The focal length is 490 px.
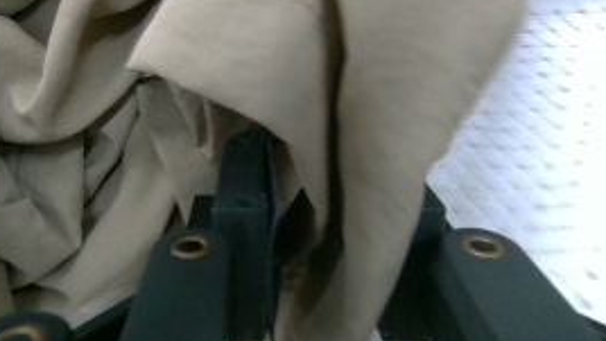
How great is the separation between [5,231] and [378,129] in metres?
0.089

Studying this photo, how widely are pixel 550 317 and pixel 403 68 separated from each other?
0.036 metres

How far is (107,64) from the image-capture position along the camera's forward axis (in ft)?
0.402

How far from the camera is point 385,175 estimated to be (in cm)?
7.3

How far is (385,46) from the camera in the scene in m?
0.070

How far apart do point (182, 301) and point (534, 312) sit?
4.1cm

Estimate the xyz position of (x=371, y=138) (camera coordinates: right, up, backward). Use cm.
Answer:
(1.0, 0.5, -7.4)

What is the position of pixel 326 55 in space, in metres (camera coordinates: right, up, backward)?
(0.003, 0.017, -0.073)

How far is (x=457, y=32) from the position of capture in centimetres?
7.0

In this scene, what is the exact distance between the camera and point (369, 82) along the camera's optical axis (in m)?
0.072

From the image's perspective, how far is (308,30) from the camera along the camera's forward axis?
0.236ft

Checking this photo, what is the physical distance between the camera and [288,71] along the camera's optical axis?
72 millimetres

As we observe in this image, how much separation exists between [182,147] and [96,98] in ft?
0.089

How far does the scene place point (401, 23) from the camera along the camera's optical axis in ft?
0.228

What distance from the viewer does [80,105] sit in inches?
4.67

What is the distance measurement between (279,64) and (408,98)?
0.019 metres

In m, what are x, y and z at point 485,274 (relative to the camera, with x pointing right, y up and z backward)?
(0.023, -0.013, -0.065)
